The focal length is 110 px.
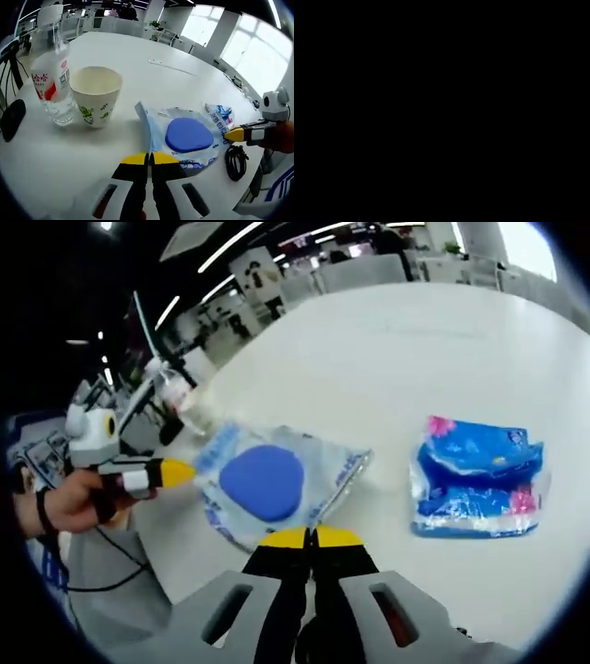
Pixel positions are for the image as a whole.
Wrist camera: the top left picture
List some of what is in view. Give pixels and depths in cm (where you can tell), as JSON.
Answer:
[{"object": "water bottle", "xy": [51, 82]}, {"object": "flat packet", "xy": [184, 137], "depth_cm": 16.2}, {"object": "tissue pack", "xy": [220, 112]}, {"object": "paper cup", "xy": [94, 100], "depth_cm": 10.8}, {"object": "coiled cable", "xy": [234, 163]}, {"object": "table", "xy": [136, 72], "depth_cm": 31.9}]

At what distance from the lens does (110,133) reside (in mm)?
165

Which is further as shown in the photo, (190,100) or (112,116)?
(190,100)

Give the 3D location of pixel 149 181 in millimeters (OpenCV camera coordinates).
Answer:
(3, 104, 129)

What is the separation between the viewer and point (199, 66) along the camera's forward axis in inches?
28.92

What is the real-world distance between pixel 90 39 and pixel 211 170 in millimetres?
787

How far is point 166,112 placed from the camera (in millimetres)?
192

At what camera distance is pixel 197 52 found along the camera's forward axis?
1458 mm

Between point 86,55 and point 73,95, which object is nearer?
point 73,95

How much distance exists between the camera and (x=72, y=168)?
0.103 metres

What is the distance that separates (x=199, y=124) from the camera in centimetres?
19.3

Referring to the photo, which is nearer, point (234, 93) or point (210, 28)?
point (234, 93)

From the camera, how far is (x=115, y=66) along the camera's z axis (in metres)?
0.311

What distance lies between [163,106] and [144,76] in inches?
4.97

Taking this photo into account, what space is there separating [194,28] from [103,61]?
4438 millimetres

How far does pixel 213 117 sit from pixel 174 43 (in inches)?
136.80

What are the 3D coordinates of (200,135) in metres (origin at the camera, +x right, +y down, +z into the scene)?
(0.099, 0.048, 0.174)

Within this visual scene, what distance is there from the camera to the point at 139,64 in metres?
0.371
